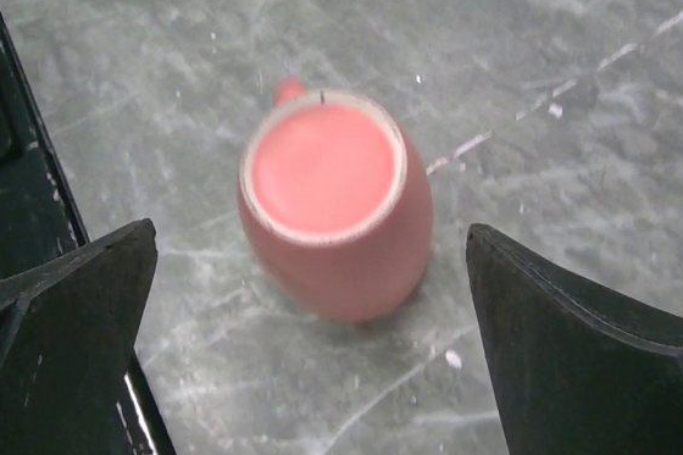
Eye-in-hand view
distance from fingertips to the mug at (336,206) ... 29mm.
